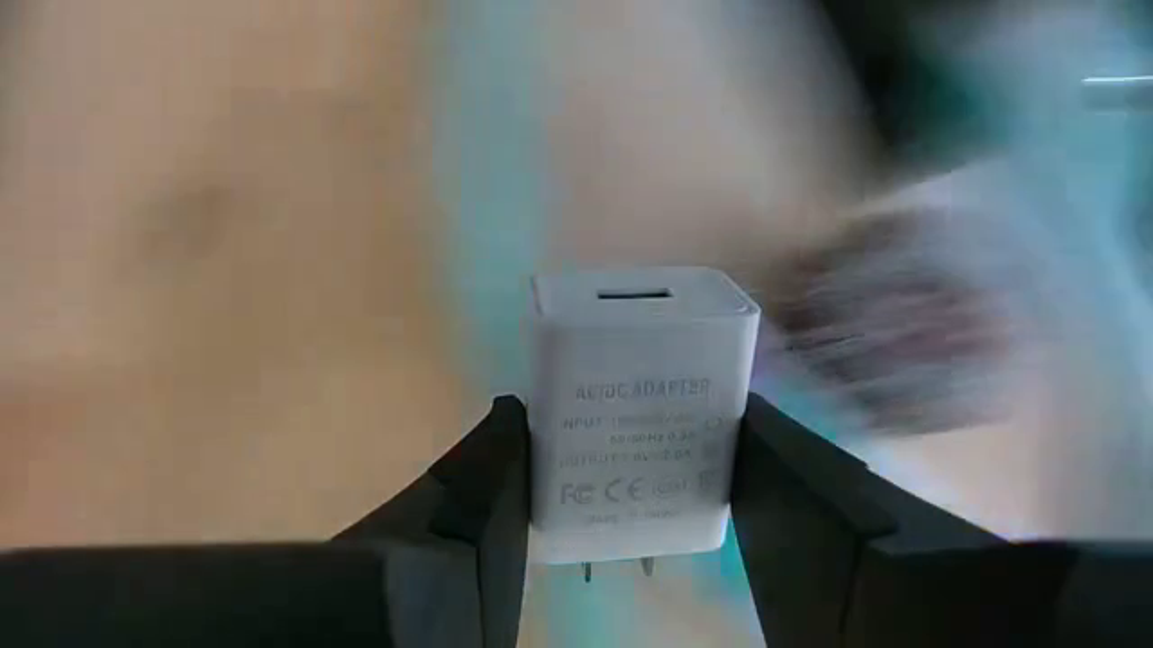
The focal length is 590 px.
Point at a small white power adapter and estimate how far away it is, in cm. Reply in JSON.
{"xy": [642, 405], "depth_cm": 8.4}
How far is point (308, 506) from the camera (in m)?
0.14
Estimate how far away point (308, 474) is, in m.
0.14
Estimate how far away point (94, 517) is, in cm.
12.5
